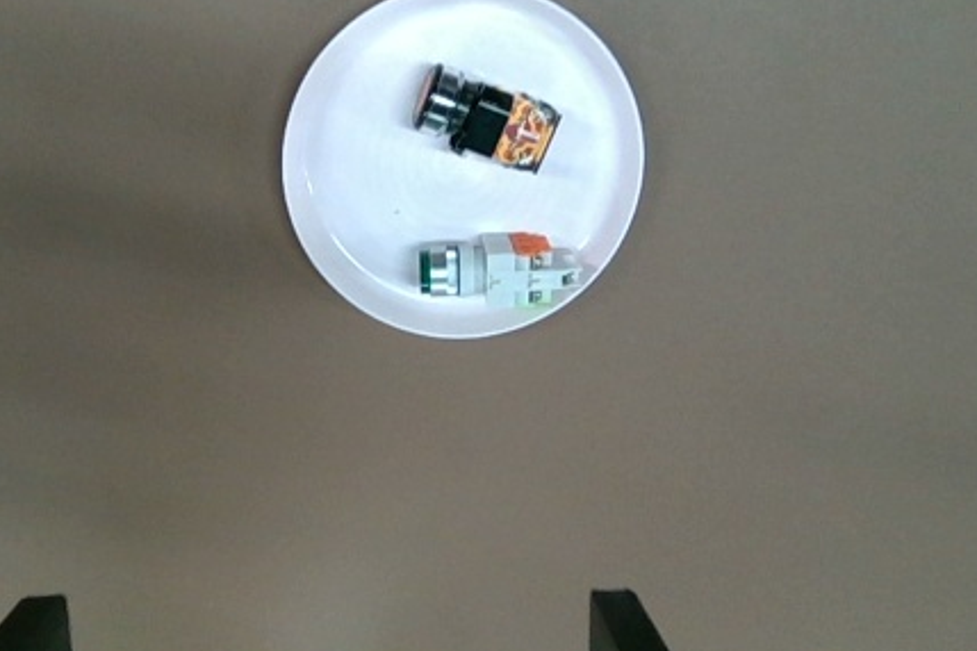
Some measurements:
- the white plate at column 374, row 187 sideways distance from gripper: 7mm to the right
- gripper-frame vertical shift to the white plate at column 374, row 187: 77mm up
- jaw tips to the white plate at column 374, row 187 forward along the gripper's axis: 314mm
